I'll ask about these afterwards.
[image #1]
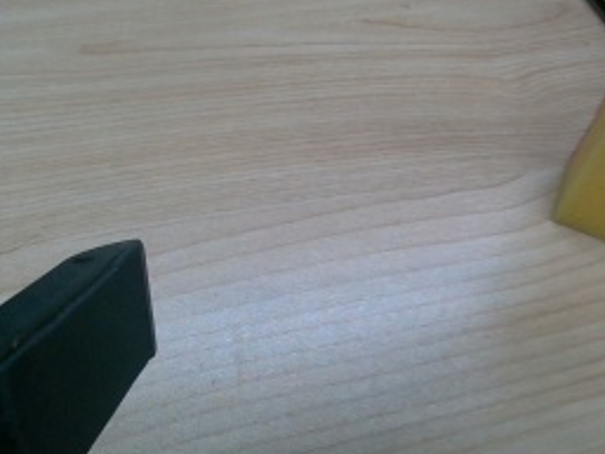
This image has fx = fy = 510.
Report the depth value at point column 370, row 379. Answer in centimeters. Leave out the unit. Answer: 13.6
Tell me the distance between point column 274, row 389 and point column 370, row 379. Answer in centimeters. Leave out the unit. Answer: 2.6
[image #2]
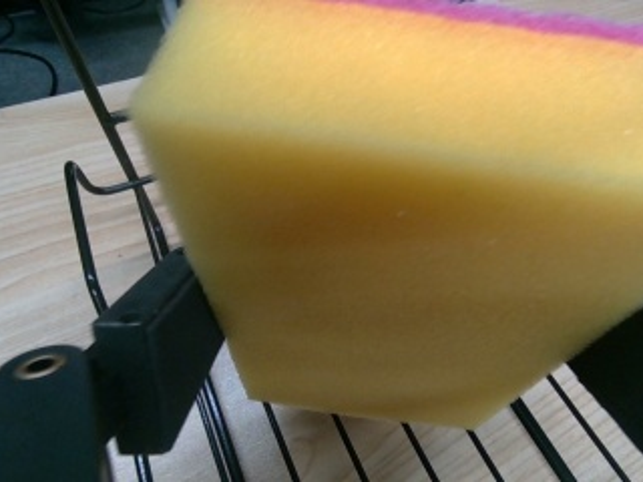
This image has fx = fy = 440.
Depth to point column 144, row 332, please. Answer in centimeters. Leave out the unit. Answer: 6.4
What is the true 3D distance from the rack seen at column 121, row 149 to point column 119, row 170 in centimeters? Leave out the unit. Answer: 6.8
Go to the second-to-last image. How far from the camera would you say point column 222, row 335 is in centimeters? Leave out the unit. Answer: 14.4
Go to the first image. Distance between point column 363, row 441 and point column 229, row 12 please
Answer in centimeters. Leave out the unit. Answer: 18.4
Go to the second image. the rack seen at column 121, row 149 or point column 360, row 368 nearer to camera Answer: point column 360, row 368
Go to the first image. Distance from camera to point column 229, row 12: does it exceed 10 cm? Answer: Yep
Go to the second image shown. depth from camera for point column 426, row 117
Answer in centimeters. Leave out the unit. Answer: 3.9
